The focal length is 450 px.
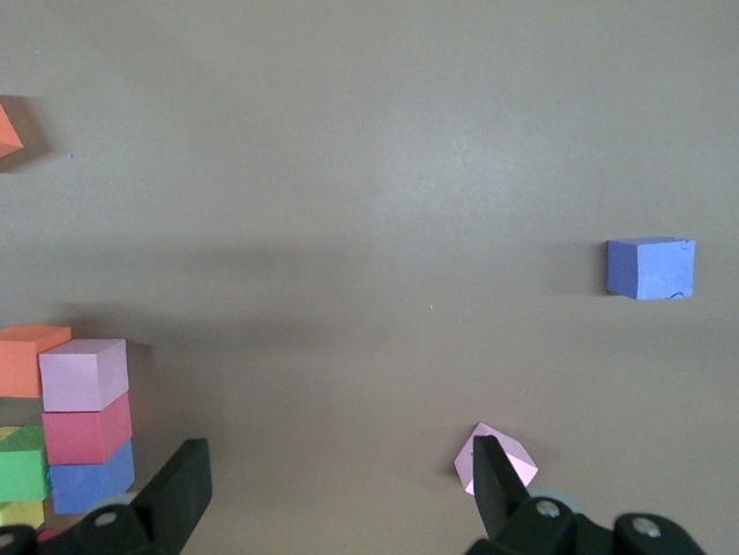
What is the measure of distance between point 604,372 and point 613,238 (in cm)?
16.2

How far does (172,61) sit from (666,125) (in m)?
0.545

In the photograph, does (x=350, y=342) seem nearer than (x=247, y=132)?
No

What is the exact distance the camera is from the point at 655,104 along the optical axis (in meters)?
0.490

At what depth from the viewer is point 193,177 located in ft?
1.610

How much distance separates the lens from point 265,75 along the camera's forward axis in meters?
0.476

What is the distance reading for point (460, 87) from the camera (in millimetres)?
483

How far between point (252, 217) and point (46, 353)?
0.255m

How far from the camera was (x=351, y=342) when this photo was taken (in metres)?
0.524

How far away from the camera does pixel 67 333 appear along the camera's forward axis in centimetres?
50.8

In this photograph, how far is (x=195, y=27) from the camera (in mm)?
467

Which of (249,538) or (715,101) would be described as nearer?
(715,101)

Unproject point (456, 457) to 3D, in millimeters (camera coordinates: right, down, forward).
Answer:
(105, 220, 550)

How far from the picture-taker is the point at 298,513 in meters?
0.557

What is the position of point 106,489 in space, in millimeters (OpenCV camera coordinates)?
(-292, 231, 487)

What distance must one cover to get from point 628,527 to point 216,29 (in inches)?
21.12

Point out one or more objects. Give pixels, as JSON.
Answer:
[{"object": "loose pink block", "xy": [519, 464]}]

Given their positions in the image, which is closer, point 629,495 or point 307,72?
point 307,72
